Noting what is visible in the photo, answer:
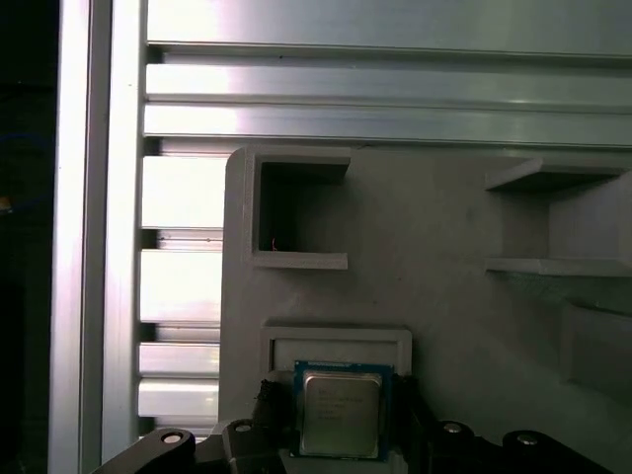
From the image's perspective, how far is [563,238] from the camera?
15.3cm

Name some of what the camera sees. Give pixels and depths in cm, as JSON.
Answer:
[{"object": "cpu", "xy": [339, 414], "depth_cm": 14.6}]

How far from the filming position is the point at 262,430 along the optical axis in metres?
0.109

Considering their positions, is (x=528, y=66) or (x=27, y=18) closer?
(x=528, y=66)

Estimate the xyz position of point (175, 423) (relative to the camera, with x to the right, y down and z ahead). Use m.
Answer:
(-0.061, 0.079, 0.168)

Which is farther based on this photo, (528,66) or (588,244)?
(528,66)

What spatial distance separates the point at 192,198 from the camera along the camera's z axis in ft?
0.550

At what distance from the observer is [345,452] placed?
146 millimetres

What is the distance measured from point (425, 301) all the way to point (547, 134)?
92mm

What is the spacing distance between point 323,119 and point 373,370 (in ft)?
0.347

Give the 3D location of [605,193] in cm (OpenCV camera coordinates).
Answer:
(9.9, -1.7, 13.2)

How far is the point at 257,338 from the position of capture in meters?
0.160

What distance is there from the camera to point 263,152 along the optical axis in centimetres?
12.5

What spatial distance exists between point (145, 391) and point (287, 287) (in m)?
0.077

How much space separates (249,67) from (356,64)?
0.047 metres

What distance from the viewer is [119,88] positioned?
0.549 feet

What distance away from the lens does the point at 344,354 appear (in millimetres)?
151

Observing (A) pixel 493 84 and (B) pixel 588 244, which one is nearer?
(B) pixel 588 244
